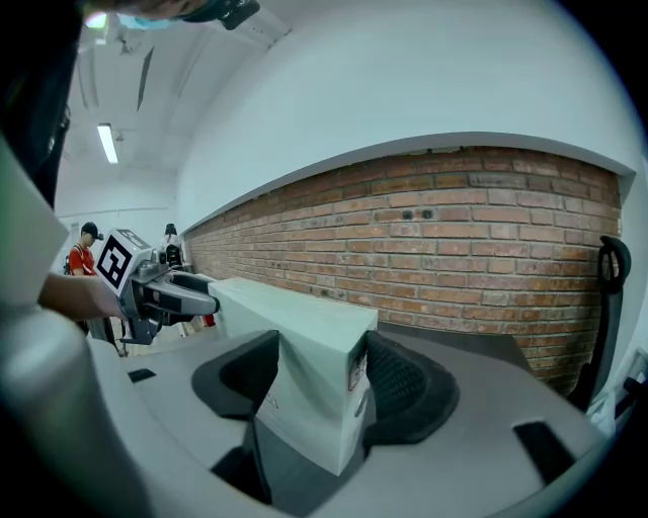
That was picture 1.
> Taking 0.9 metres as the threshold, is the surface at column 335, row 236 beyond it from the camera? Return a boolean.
false
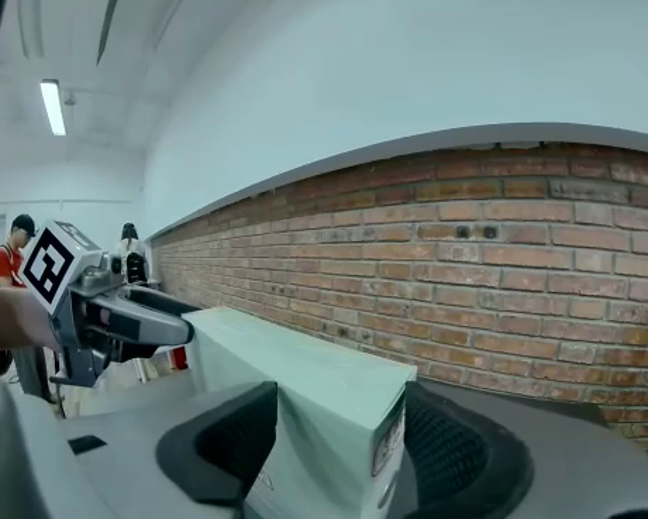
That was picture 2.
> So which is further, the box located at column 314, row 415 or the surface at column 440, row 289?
the surface at column 440, row 289
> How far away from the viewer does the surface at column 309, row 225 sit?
around 0.846 metres
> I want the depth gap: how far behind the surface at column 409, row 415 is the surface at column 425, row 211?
around 0.493 metres
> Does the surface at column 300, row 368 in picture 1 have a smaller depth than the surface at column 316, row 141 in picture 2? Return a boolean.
true
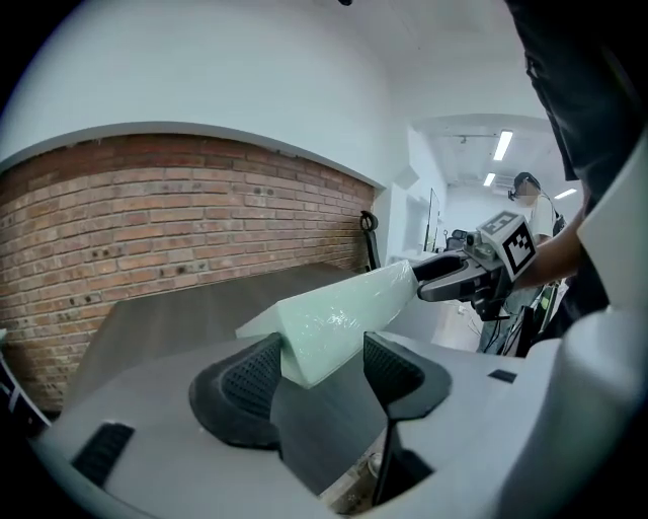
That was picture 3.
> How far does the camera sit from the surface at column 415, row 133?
around 1.206 metres
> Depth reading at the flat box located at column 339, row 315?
around 0.104 metres
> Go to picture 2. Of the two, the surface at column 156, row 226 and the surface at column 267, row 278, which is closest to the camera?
the surface at column 267, row 278
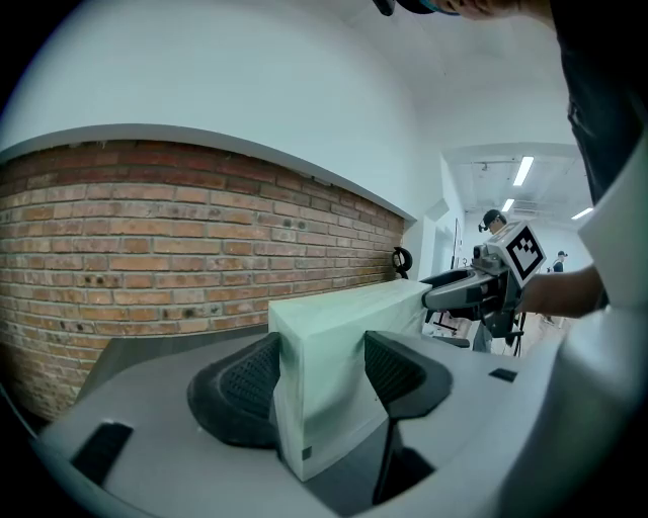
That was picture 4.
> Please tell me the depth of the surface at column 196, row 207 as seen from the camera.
around 0.414 metres
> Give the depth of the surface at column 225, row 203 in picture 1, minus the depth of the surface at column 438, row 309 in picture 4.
0.838 metres
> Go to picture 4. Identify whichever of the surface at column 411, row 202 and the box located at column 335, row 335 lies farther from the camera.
the surface at column 411, row 202
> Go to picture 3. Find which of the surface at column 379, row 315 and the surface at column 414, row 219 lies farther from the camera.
the surface at column 414, row 219
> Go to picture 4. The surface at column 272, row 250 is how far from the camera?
around 0.611 metres
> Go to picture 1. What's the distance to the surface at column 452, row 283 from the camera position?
around 0.450 metres
